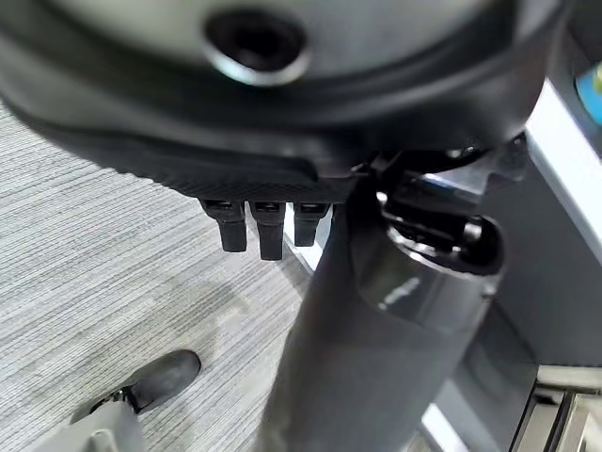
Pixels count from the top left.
**Question:** how far away is the point at (178, 185) from the camera in this shot
Roughly is fine. Reply in plain English.
**Answer:** Somewhere near 77 millimetres.

**Question:** What's the distance to the point at (161, 231) from the camera position? Roughly is fine. Reply in plain English.
**Answer:** Around 569 millimetres.

**Question:** What's the straight distance from the point at (94, 264) over to the point at (445, 256)? Roughly is fine. Reply in plain English.
**Answer:** Roughly 622 millimetres in a straight line.

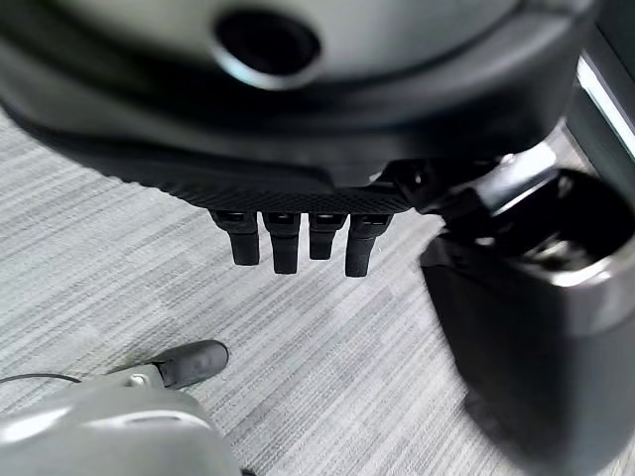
**Question:** how far away is the point at (476, 410) from the camera in this shot
Roughly is fine. Reply in plain English.
**Answer:** Somewhere near 122 millimetres.

**Question:** What's the distance to the point at (553, 438) from the camera position? Roughly is fine. Reply in plain English.
**Answer:** Around 104 millimetres.

**Question:** What's the straight distance from the point at (376, 147) over to the point at (606, 373)? Roughly is fine. Reply in plain English.
**Answer:** Roughly 94 millimetres in a straight line.

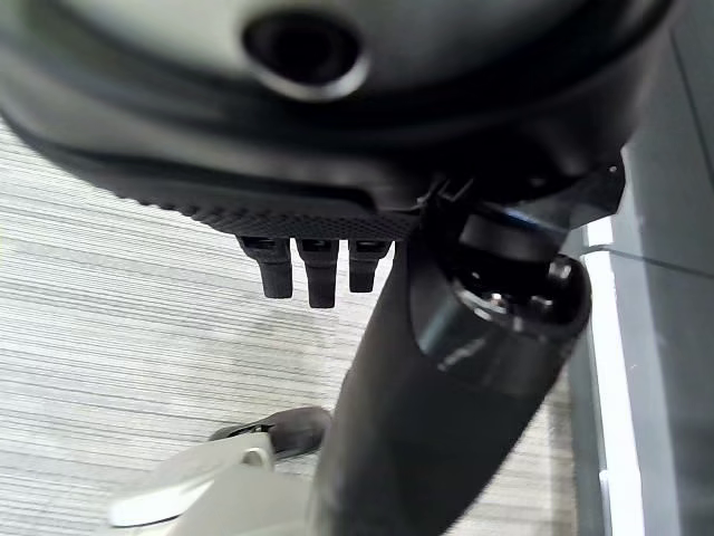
**Question:** how far away is the point at (305, 199) from the camera in this shot
Roughly is fine. Reply in plain English.
**Answer:** Somewhere near 65 millimetres.

**Question:** What's the distance to the point at (368, 481) from the camera position? Roughly is fine. Reply in plain English.
**Answer:** Around 81 millimetres.

**Question:** What's the straight distance from the point at (90, 428) over to the point at (305, 199)? Roughly is fine. Reply in plain English.
**Answer:** Roughly 658 millimetres in a straight line.

